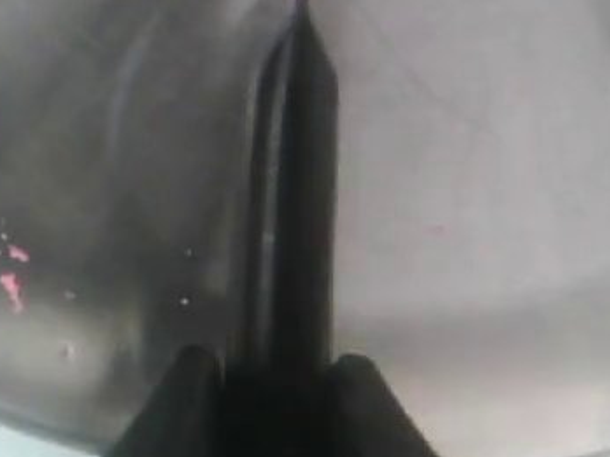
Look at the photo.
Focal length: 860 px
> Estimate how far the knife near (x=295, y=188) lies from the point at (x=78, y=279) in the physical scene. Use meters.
0.038
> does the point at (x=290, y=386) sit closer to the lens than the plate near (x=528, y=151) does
Yes
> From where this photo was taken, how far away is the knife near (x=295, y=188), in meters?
0.122
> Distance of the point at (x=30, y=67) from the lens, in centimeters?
12.3
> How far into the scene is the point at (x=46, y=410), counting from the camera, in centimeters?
13.7
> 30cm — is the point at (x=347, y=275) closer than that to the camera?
Yes
